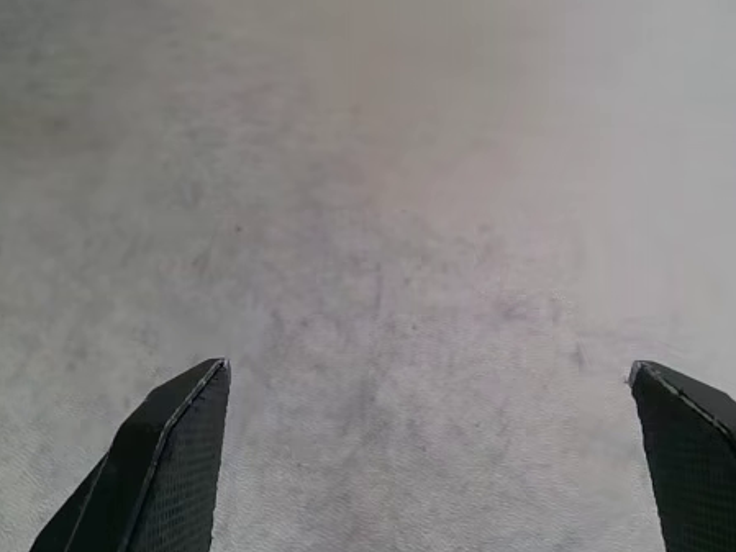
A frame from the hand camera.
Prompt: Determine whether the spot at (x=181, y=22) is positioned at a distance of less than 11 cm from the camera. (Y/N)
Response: N

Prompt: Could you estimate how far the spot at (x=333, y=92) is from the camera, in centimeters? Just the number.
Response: 23.8

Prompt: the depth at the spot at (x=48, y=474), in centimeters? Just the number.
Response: 15.3

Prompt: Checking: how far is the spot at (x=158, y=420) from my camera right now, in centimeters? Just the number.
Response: 8.0

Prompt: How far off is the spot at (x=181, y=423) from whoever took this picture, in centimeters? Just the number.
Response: 8.1

